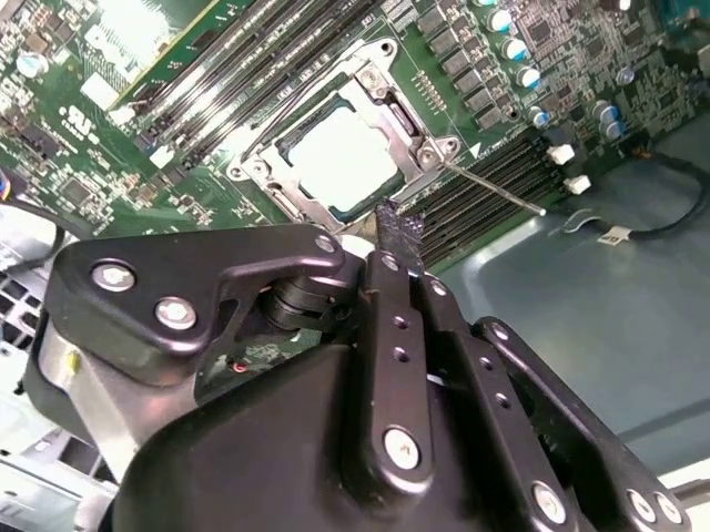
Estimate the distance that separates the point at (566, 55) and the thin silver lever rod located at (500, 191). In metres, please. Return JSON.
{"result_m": 0.067}
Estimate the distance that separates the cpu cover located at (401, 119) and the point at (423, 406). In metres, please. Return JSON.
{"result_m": 0.163}
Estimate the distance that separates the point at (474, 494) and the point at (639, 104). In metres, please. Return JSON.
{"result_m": 0.217}
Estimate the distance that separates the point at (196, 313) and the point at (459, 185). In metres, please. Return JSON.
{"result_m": 0.184}
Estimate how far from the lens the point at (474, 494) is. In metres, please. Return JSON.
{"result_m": 0.070}
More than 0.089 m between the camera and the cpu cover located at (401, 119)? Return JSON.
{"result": true}
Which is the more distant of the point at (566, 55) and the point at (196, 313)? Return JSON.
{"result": "point at (566, 55)"}
